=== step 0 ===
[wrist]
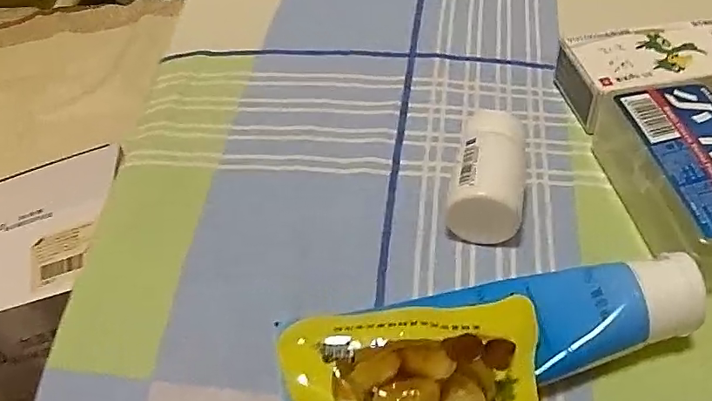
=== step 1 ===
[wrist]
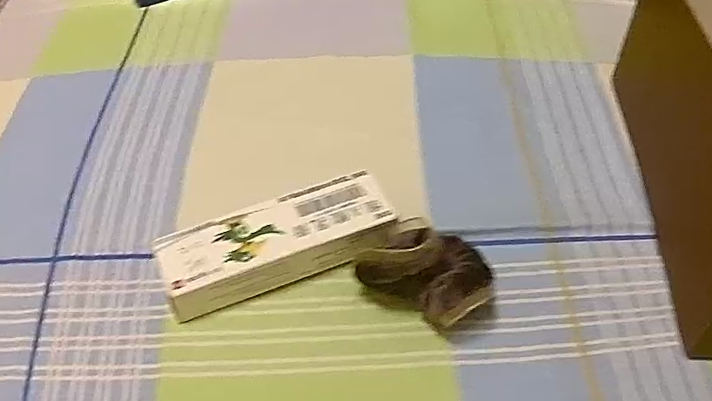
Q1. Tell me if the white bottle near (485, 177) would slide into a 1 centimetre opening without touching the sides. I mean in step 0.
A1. no

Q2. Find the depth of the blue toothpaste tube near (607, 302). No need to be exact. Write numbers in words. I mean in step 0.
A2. twenty centimetres

